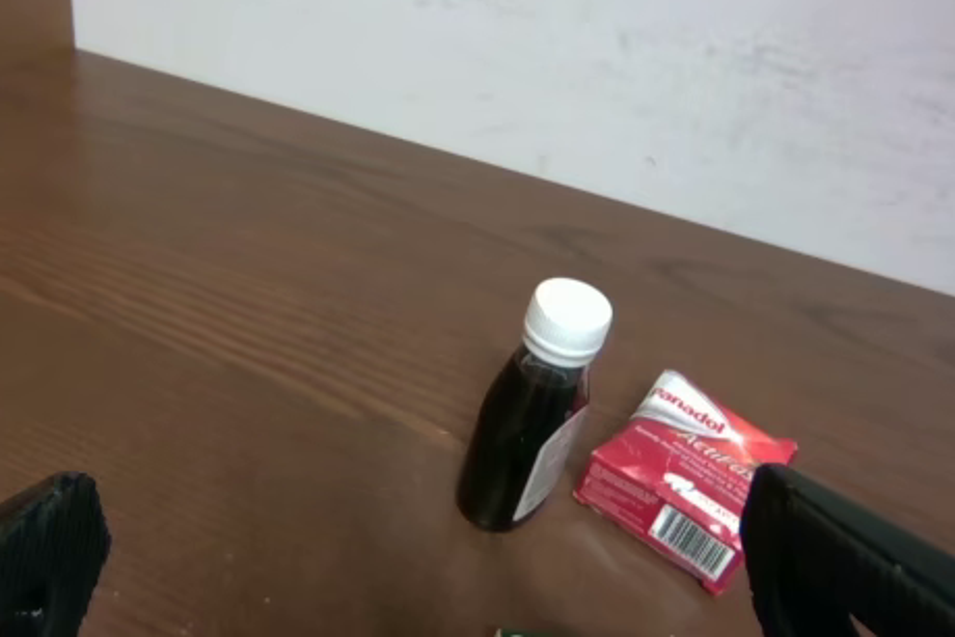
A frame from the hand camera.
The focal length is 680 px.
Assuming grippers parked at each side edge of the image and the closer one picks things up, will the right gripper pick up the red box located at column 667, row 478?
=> yes
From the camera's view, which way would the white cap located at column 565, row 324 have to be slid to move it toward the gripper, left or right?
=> left
